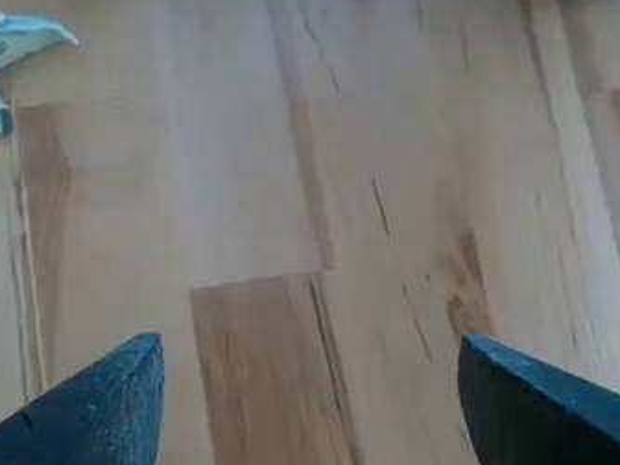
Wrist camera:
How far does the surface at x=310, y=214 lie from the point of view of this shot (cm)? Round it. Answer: 18 cm from the camera.
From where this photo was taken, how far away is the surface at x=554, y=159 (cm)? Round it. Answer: Close to 20 cm.
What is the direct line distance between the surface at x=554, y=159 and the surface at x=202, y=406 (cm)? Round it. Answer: They're about 13 cm apart.
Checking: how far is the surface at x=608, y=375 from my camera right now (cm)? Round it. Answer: Approximately 18 cm.
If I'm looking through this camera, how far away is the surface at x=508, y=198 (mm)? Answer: It's roughly 191 mm from the lens.
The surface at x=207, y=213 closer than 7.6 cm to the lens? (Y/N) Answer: N.
